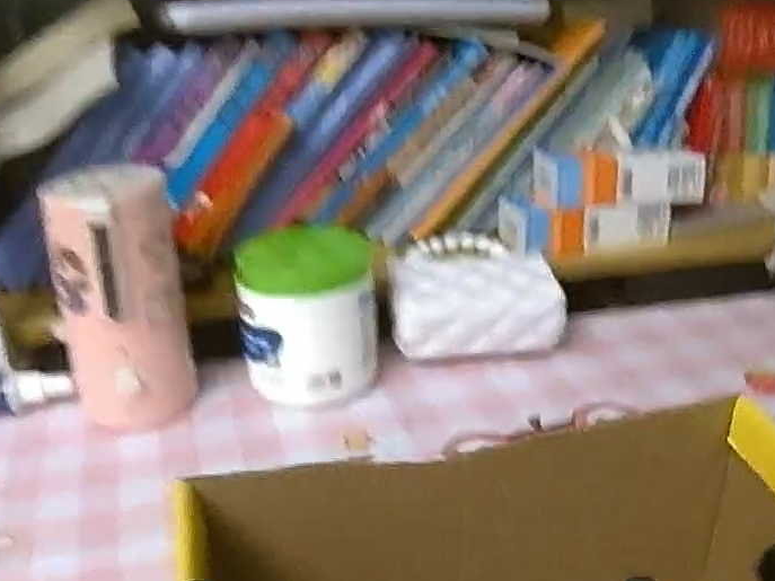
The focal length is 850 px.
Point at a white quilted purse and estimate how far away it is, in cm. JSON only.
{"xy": [478, 297], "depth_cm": 59.9}
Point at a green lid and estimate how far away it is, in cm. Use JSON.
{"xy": [305, 262], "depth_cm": 54.3}
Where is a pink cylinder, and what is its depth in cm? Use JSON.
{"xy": [117, 302], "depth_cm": 50.1}
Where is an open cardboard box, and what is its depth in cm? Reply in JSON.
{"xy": [478, 551], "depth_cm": 35.3}
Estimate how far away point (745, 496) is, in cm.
35.2
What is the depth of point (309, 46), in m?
0.626
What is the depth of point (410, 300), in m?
0.593
